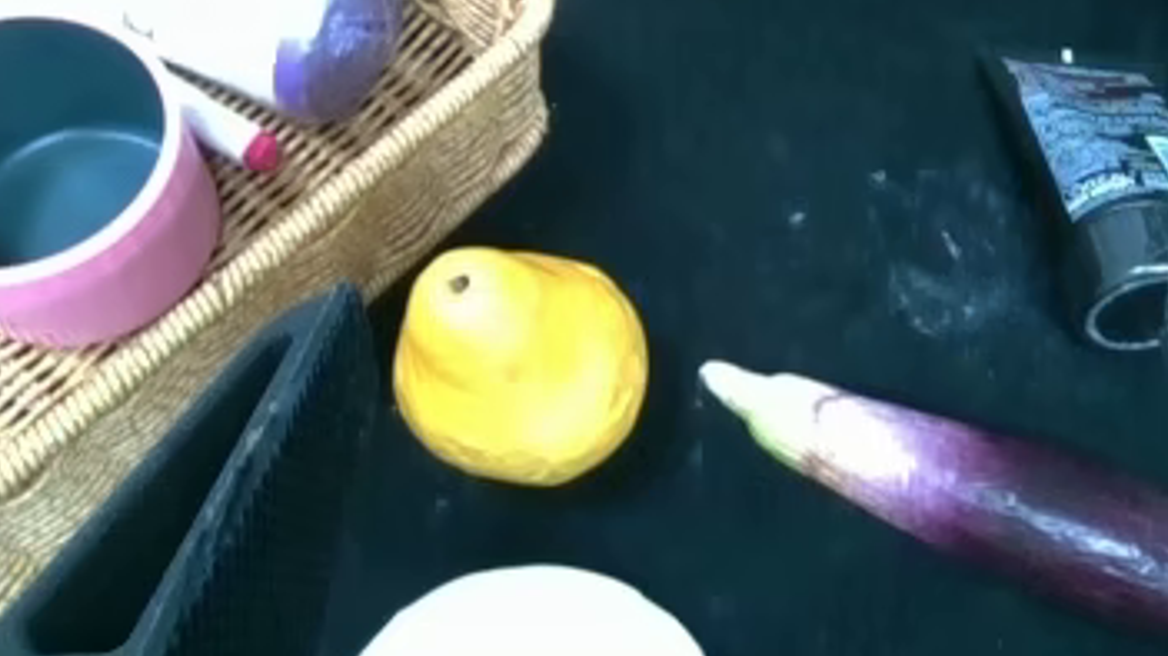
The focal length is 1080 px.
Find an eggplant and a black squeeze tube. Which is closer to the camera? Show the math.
Eggplant: pixel (1016, 507), depth ≈ 31.3 cm
Black squeeze tube: pixel (1119, 211), depth ≈ 35.1 cm
Compare the depths: 31.3 < 35.1
Closer: eggplant
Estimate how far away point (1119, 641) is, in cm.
33.4
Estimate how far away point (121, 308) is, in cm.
30.7
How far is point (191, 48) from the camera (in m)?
0.326
